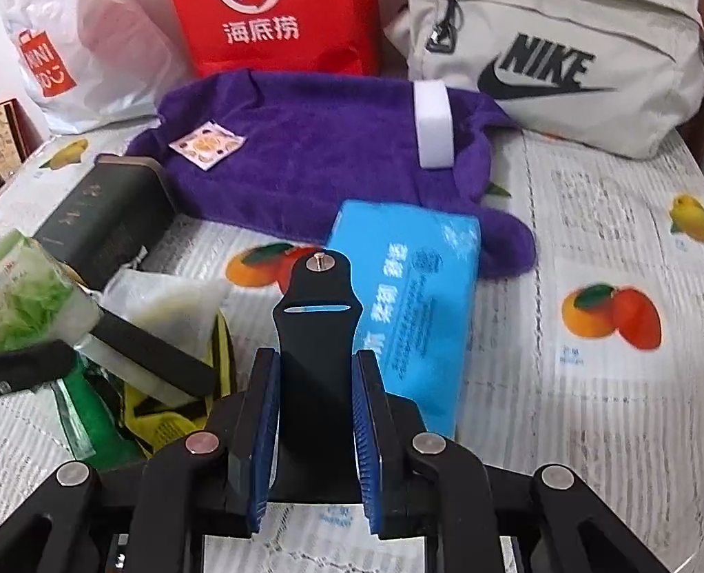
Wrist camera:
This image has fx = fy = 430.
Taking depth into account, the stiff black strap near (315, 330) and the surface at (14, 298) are 15 cm apart.
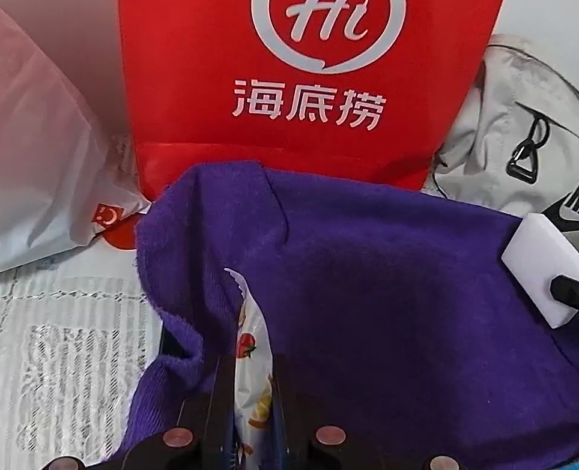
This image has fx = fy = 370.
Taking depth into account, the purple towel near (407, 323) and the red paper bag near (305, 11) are 20 cm apart.
